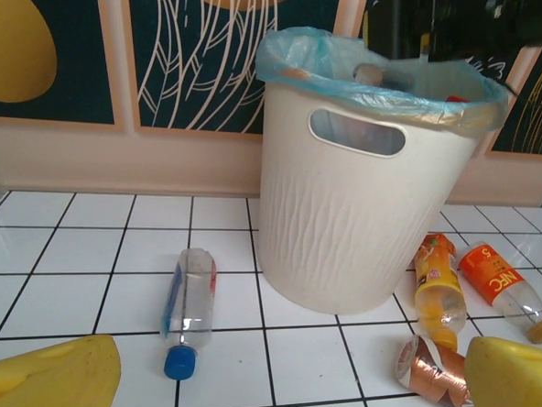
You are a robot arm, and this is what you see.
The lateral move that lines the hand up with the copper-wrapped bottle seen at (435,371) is 152 millimeters right.
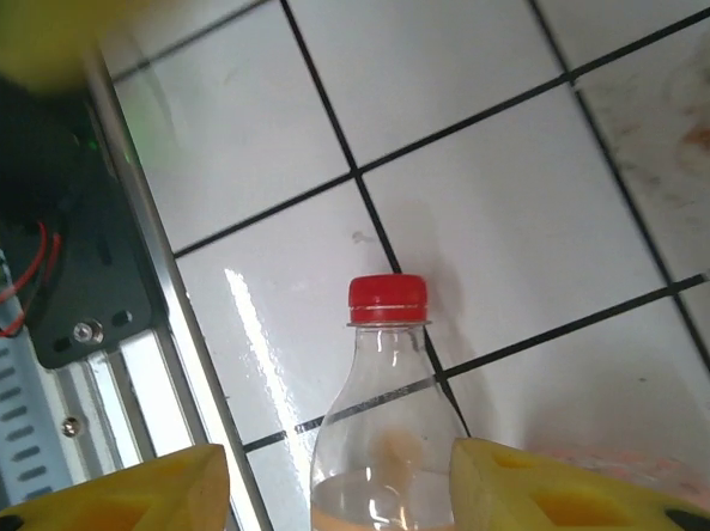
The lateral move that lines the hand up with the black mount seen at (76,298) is 128 millimeters left.
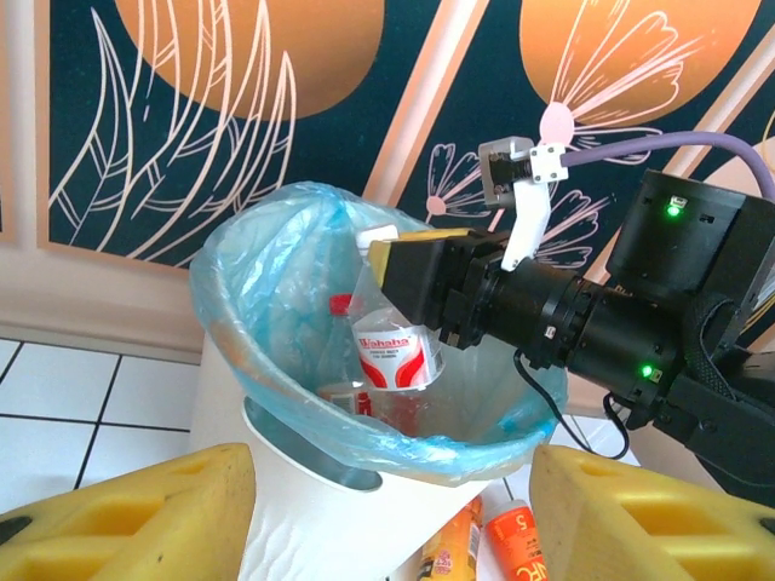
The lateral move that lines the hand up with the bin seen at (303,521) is 53 millimeters left.
